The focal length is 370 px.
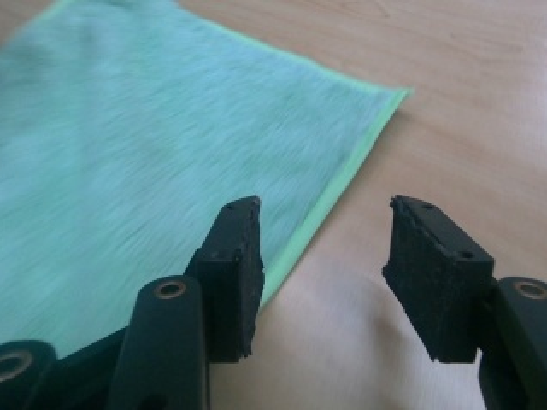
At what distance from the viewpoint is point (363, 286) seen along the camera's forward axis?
0.129 m

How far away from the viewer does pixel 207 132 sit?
0.180 metres

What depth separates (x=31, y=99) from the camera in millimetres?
212

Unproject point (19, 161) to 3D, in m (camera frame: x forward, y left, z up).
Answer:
(0.186, 0.123, 0.021)

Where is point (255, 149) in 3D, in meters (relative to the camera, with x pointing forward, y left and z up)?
(0.170, 0.008, 0.025)

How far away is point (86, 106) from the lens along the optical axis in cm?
20.2

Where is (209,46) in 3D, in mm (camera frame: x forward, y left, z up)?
(217, 37, 92)

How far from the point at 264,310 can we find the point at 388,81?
128mm

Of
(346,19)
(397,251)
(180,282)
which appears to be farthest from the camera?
(346,19)

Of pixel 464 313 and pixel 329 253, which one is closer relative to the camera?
pixel 464 313

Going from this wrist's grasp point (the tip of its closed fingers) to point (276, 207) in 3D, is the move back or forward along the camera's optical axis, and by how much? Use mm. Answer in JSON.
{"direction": "forward", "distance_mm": 40}

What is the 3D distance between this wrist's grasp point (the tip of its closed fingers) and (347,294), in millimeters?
30

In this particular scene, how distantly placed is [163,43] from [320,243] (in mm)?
163

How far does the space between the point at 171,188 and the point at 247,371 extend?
8.3 centimetres

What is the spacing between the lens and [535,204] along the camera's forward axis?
13.6 centimetres

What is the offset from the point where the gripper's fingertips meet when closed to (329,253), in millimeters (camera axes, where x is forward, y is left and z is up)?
(26, -5, -10)

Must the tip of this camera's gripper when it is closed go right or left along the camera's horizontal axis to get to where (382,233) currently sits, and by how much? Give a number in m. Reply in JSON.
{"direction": "right", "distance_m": 0.026}

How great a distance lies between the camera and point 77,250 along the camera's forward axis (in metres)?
0.154

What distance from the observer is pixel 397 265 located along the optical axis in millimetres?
97

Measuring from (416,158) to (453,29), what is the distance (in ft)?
0.313

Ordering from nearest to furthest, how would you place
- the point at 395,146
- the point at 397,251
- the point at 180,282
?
1. the point at 180,282
2. the point at 397,251
3. the point at 395,146

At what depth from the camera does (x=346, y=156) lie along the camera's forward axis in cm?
16.1

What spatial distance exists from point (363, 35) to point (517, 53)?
0.080 metres

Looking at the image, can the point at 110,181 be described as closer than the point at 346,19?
Yes

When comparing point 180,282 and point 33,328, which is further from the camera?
point 33,328

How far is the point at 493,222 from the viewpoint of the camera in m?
0.134

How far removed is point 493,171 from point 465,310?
0.318ft
